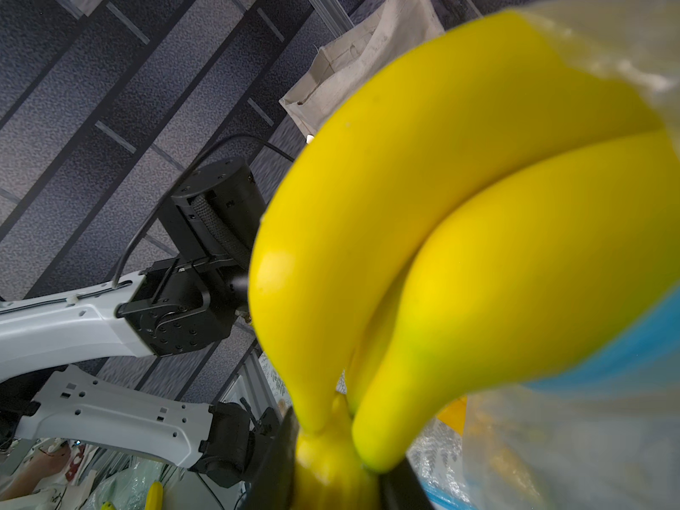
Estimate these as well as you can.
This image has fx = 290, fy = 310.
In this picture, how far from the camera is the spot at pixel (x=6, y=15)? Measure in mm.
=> About 420 millimetres.
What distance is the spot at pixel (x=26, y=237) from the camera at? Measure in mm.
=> About 488 millimetres.
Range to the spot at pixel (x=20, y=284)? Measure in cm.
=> About 49.8 centimetres.
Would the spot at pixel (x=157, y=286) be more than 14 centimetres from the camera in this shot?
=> Yep.
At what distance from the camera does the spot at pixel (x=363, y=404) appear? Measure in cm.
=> About 6.7 centimetres.
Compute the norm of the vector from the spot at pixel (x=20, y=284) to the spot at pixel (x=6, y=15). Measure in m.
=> About 0.405 metres.
